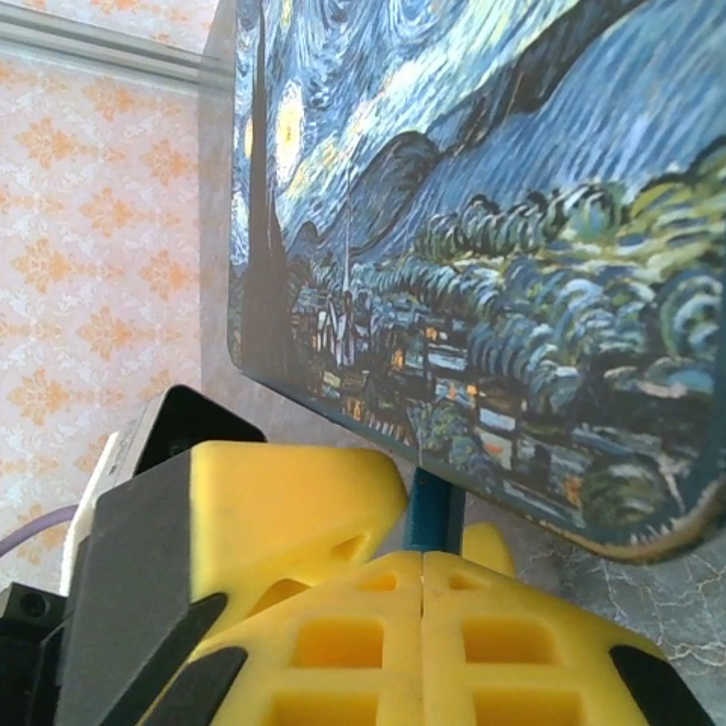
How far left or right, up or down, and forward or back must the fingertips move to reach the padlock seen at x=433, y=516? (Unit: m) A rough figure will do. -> right by 0.00 / up by 0.00 / forward by 0.01
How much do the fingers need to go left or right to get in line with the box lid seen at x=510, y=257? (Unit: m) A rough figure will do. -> right by 0.01
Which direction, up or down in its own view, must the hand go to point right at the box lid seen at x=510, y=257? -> up
